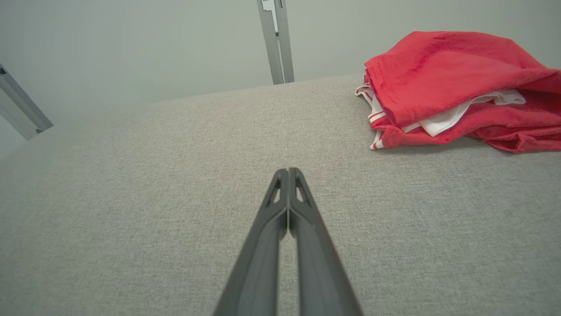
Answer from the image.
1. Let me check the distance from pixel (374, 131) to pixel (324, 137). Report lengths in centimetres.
5.8 cm
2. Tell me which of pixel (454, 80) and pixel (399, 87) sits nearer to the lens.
pixel (454, 80)
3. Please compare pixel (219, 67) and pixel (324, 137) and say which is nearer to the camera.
pixel (324, 137)
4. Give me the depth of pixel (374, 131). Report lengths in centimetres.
25.4 cm
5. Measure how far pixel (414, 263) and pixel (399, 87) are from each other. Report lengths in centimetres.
19.3 cm
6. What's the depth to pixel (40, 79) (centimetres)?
75.6 cm
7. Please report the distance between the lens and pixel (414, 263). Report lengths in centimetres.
15.0 cm
